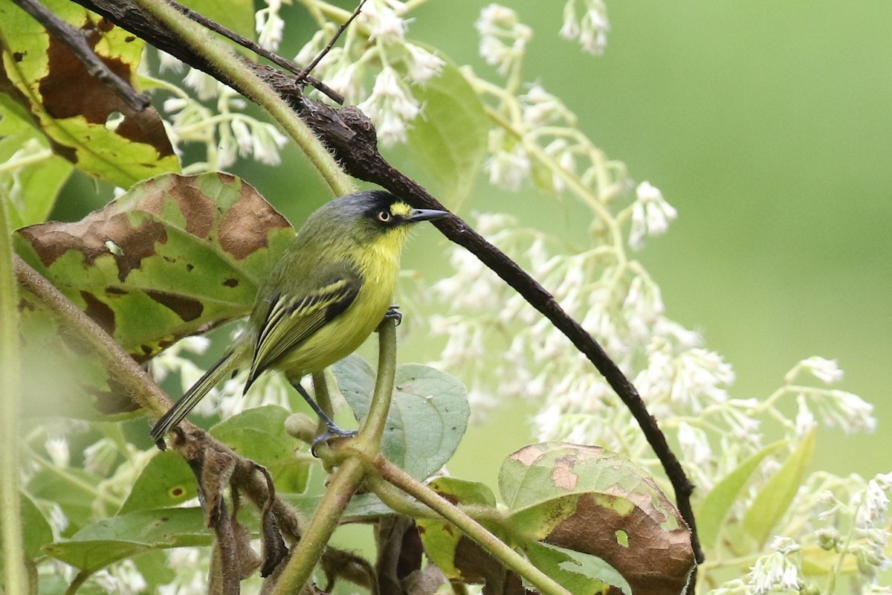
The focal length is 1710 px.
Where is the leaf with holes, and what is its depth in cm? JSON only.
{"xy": [150, 271], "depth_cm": 40.3}
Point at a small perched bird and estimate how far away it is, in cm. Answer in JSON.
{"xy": [317, 297], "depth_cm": 48.0}
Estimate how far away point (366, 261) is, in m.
0.497
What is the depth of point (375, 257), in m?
0.502
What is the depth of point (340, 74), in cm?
49.3
